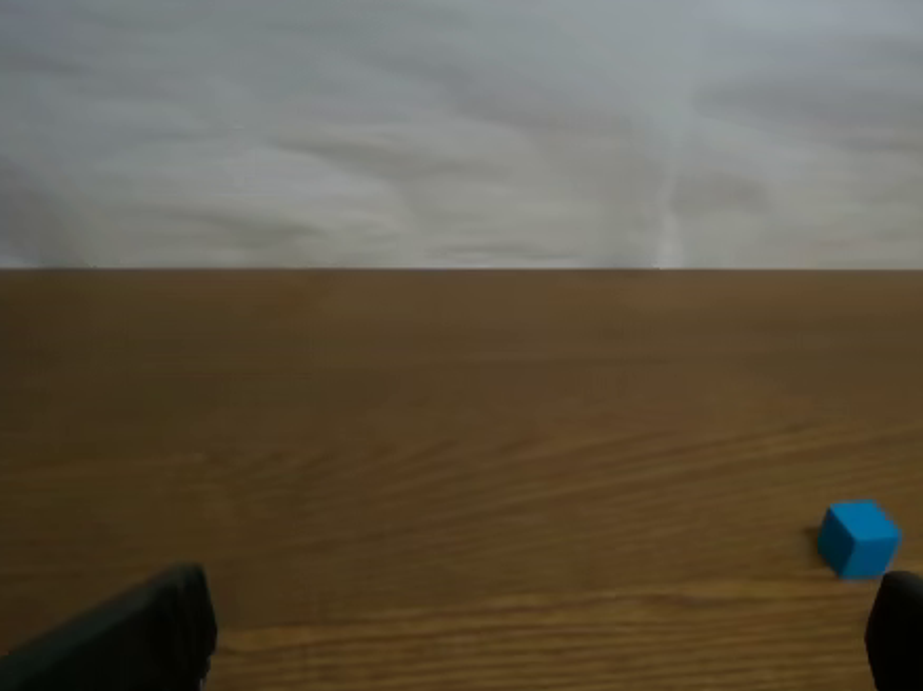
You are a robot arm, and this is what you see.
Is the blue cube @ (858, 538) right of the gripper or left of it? Right for the blue cube @ (858, 538).
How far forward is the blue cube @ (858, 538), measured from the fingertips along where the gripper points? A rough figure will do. It's 198mm.
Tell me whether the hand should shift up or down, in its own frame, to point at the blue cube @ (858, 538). Move down.
